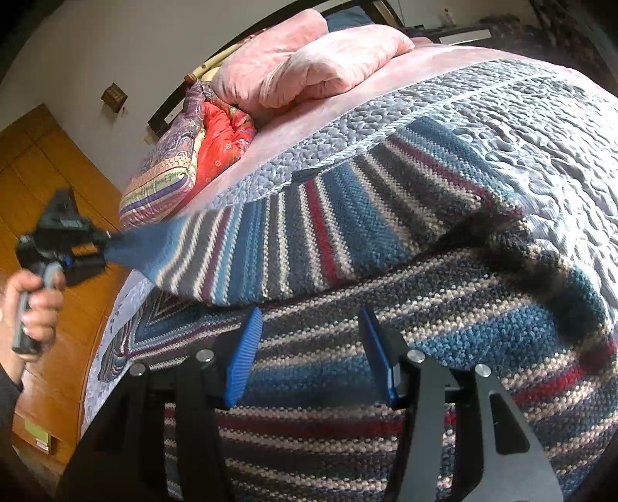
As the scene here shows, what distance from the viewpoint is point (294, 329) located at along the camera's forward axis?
172 mm

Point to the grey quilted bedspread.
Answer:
(521, 128)

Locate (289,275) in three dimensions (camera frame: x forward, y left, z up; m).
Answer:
(0.201, 0.018, -0.018)

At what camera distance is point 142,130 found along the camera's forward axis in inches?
59.23

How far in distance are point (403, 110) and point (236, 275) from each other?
0.33 meters

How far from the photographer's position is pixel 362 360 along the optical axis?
130 mm

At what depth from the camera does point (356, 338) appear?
0.14 meters

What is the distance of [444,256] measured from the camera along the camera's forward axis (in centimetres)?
13.7

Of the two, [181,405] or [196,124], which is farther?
[196,124]

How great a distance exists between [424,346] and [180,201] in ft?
2.62

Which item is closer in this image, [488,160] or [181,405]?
[181,405]

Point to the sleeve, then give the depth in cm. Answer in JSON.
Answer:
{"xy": [309, 235], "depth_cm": 22.1}

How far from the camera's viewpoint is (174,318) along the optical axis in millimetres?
280

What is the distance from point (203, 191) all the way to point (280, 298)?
64.3cm

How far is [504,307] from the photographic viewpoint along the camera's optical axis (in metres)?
0.09

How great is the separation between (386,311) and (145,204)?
0.83 metres

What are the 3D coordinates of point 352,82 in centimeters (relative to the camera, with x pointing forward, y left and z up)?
(53.2, -11.6, 48.2)

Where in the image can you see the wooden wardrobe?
(50, 185)

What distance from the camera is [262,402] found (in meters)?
0.15

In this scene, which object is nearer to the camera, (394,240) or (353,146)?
(394,240)

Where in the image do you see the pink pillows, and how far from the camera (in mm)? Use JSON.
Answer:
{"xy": [309, 61], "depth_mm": 498}
